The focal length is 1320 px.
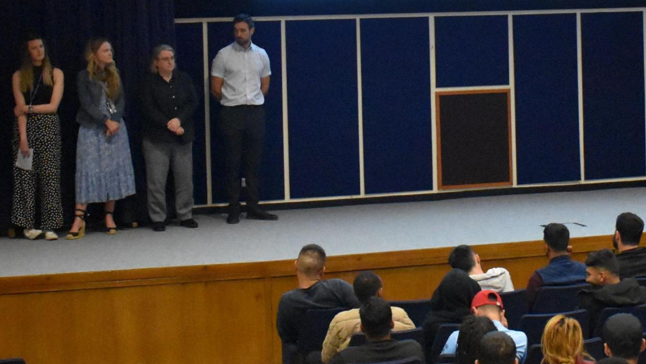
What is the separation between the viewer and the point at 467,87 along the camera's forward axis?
35.9 feet

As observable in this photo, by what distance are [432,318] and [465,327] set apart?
1054 millimetres

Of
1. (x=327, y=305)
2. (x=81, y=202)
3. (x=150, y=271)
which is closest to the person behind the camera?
(x=327, y=305)

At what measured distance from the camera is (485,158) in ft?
36.1

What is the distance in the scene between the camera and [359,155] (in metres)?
10.8

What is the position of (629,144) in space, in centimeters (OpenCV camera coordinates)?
(267, -31, 1130)

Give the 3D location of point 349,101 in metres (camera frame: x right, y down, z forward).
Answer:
(0.21, -0.65, 10.72)

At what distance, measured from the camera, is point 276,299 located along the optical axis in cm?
813

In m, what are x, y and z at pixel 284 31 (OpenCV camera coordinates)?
(-0.31, -1.19, 10.53)

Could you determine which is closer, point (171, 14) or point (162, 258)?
point (162, 258)

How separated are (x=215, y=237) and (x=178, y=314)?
4.23 ft

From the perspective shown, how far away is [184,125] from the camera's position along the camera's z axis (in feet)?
31.8

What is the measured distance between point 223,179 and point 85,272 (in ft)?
8.88

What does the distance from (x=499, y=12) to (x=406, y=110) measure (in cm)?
114

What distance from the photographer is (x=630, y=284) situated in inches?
232

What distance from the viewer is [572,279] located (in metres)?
6.67

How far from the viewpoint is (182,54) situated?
10.4 m

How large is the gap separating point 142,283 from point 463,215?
2.90 meters

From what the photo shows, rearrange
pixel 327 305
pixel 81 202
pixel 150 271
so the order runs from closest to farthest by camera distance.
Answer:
pixel 327 305 < pixel 150 271 < pixel 81 202

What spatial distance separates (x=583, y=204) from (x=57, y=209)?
396 cm

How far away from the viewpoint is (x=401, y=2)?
1077cm
